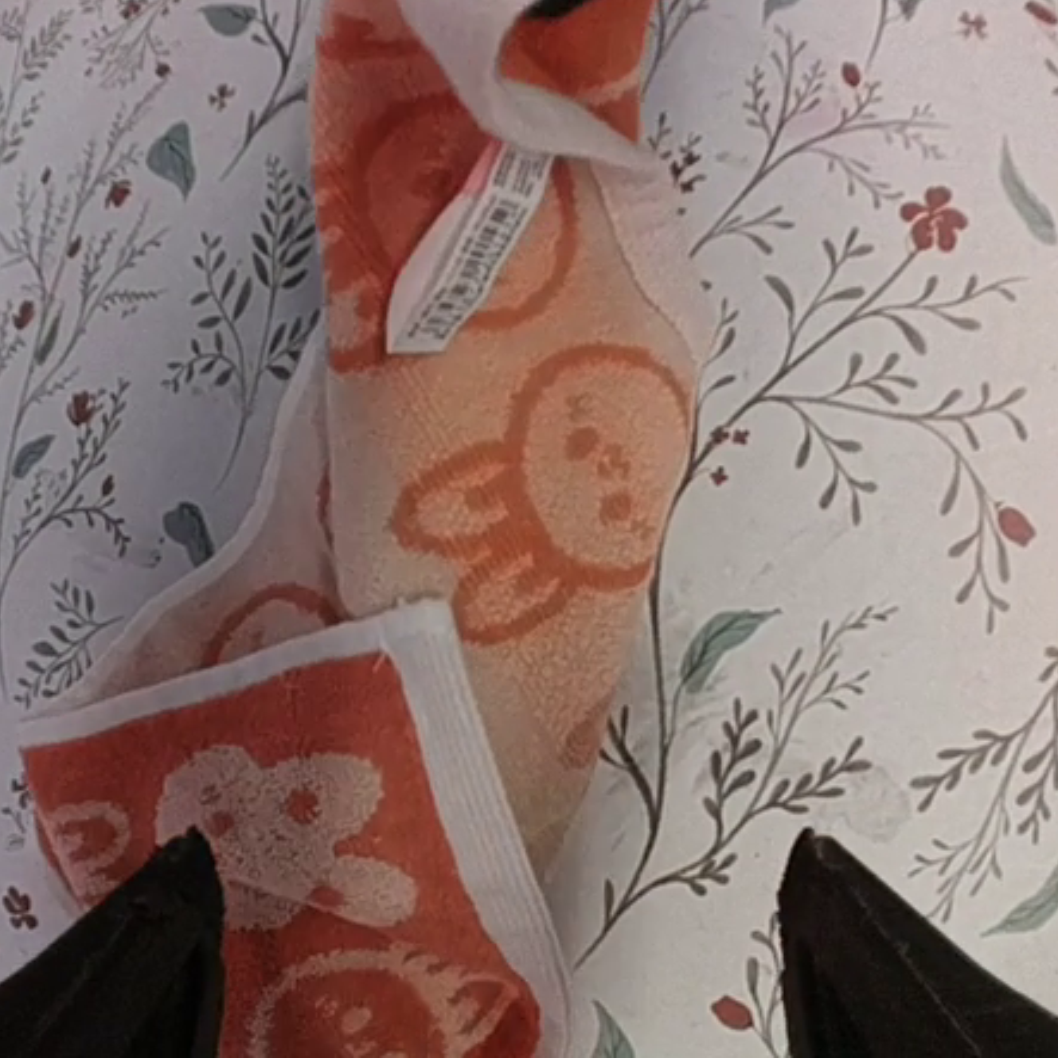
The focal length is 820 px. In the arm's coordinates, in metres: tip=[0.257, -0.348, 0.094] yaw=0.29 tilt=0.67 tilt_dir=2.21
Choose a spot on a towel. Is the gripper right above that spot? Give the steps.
Towel: at (371, 693)
Where the gripper would land: (608, 766)
Offset right in the image ≈ -0.037 m
Offset up in the image ≈ 0.020 m
Image right, in the arm's axes = (cos(yaw), sin(yaw)) = (cos(0.29), sin(0.29)) = (0.958, 0.286)
Image up, in the arm's axes = (-sin(yaw), cos(yaw)) = (-0.286, 0.958)
Move = offset right · image right + offset up · image up = -0.037 · (0.958, 0.286) + 0.020 · (-0.286, 0.958) = (-0.041, 0.009) m
Target = tip + move = (0.257, -0.348) + (-0.041, 0.009) = (0.216, -0.339) m
Distance to move = √((-0.041)² + 0.009²) = 0.042 m
Lined up (within 0.02 m)? 0.042 ≥ 0.02, so no
